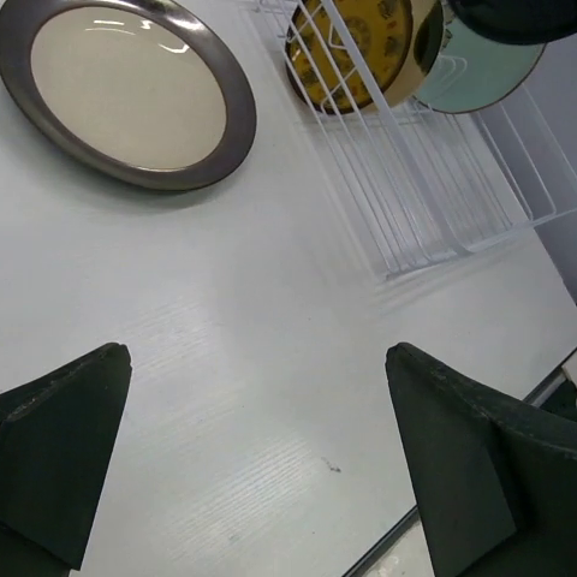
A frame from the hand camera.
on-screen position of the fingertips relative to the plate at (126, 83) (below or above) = below
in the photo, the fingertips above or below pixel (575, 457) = above
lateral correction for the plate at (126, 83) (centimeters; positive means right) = -12.7
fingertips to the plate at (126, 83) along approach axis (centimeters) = 32.9
